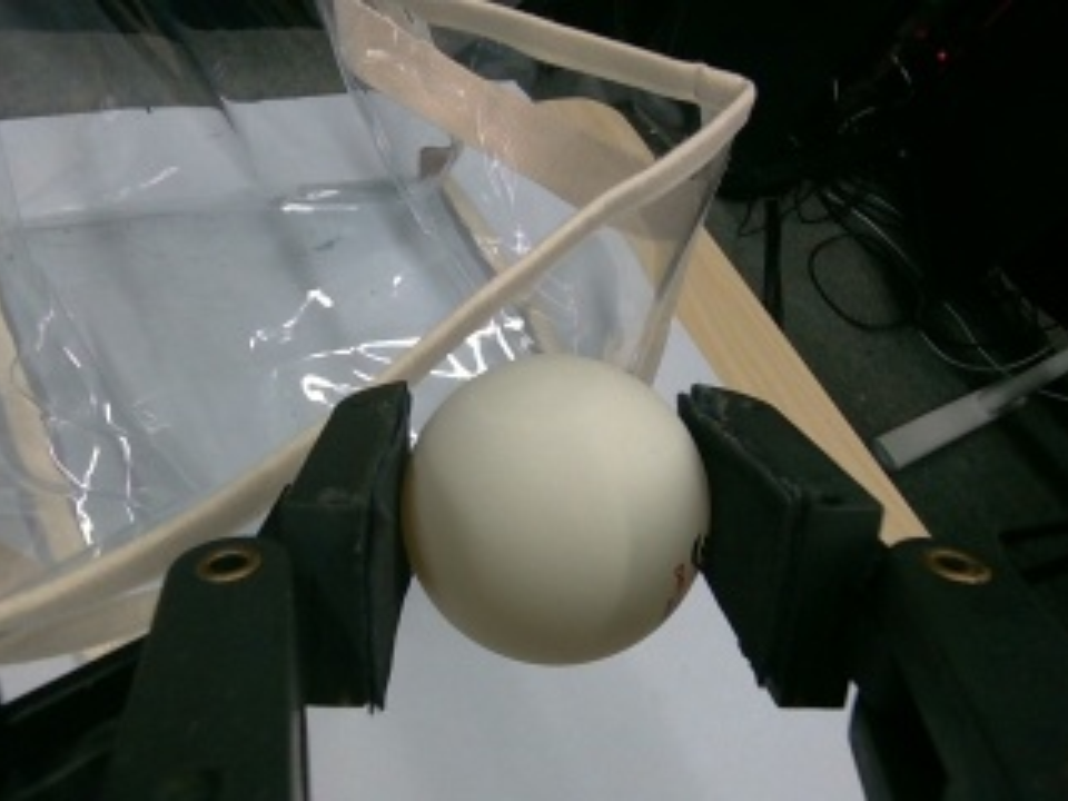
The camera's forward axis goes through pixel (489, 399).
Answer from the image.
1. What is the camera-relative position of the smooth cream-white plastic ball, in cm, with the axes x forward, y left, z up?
(8.3, -0.8, -0.9)
